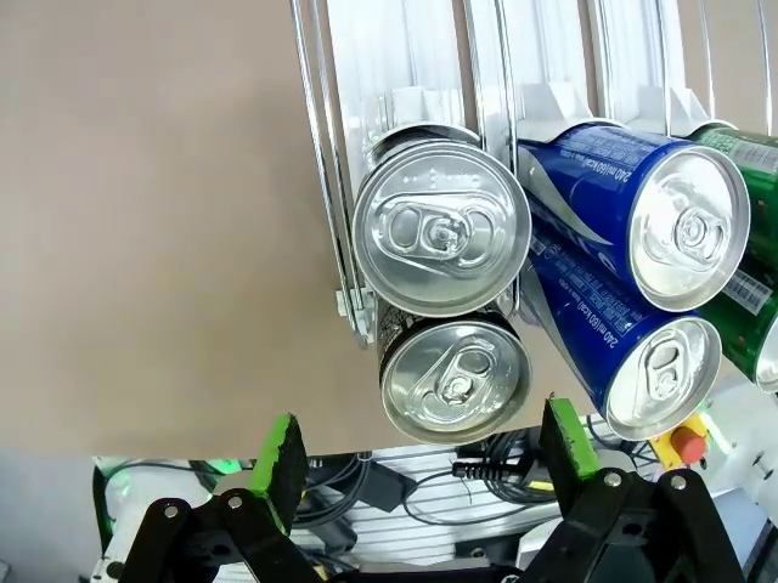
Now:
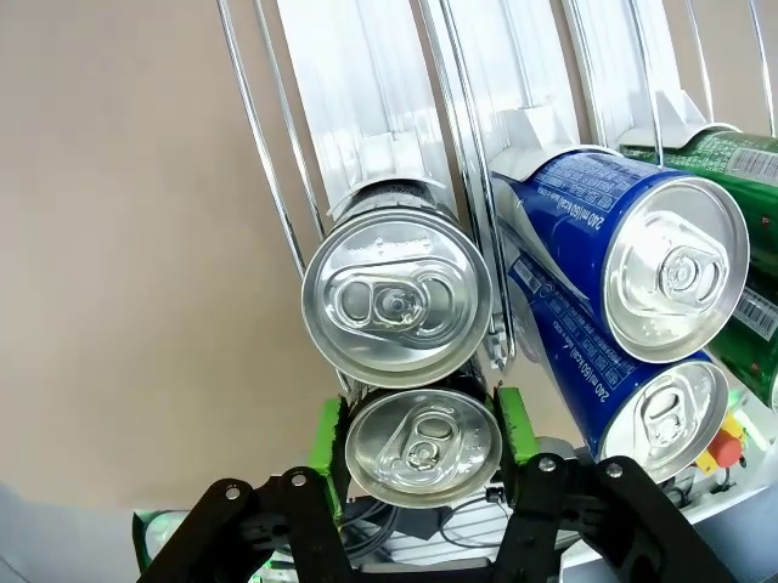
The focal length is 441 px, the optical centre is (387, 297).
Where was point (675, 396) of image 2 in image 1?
[676, 350]
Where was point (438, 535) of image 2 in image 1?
[400, 508]
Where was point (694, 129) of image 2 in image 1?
[698, 123]
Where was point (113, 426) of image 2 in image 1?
[90, 367]
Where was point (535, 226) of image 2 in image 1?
[556, 184]
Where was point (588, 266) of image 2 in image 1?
[613, 216]
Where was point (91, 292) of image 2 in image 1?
[86, 223]
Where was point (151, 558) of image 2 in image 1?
[111, 520]
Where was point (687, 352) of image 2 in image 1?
[694, 305]
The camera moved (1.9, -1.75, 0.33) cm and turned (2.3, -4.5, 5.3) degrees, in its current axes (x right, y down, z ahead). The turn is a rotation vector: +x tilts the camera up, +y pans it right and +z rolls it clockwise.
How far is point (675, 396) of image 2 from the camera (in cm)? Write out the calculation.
In image 1: (676, 350)
Lens distortion: too large to triangulate
Estimated depth: about 11.1 cm
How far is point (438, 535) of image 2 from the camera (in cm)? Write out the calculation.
In image 1: (400, 508)
Lens distortion: too large to triangulate
Estimated depth: about 53.5 cm
